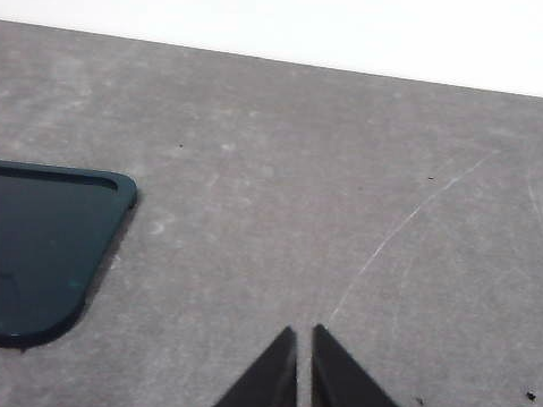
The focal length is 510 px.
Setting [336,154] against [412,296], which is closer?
[412,296]

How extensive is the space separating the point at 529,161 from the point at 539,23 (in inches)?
9.16

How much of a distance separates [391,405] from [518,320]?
266mm

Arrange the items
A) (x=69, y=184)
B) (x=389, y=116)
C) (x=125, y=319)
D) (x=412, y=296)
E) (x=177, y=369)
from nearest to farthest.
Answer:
(x=177, y=369) → (x=125, y=319) → (x=412, y=296) → (x=69, y=184) → (x=389, y=116)

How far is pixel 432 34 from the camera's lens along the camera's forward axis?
2.148ft

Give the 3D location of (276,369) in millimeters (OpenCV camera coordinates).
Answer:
(1, 32, 98)

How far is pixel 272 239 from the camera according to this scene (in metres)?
0.353

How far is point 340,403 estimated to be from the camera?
0.277 feet

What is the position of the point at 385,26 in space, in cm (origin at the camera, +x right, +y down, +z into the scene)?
(14.6, -22.6, 65.4)

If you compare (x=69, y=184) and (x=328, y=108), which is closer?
(x=69, y=184)

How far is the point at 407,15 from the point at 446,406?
0.528m

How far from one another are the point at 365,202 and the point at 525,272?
12.9 centimetres

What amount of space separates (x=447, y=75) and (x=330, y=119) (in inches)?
9.16

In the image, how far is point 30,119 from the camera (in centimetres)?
46.3

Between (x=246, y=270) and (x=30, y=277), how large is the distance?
0.121m

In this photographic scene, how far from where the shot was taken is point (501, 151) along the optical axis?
53.0 centimetres

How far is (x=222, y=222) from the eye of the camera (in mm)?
364

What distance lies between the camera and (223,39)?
2.237ft

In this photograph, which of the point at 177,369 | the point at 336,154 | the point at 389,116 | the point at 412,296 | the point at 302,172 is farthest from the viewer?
the point at 389,116

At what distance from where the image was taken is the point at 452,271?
0.344 meters

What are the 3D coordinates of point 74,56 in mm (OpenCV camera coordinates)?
(-227, -170, 614)

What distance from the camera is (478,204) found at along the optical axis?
1.405ft
